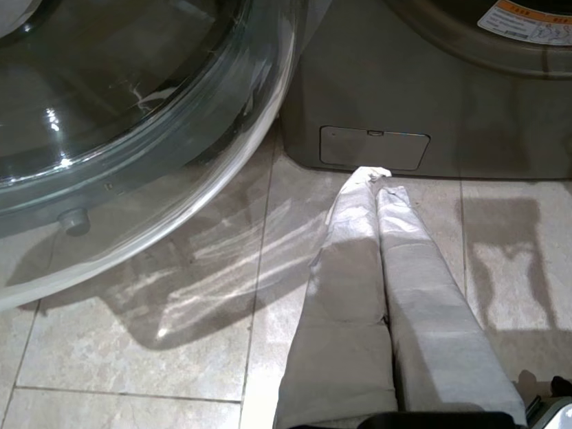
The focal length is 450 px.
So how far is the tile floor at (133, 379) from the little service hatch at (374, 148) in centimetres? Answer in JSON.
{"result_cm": 49.4}

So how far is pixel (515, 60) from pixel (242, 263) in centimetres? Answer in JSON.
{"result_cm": 48.2}

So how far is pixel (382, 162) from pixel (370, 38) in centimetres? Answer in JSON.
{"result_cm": 27.0}

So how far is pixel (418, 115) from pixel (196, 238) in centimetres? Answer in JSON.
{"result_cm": 40.0}

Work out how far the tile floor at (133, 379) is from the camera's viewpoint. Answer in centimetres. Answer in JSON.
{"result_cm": 66.6}

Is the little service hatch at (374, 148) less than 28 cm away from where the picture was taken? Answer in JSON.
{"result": false}

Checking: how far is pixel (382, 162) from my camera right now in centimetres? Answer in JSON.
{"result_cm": 71.2}

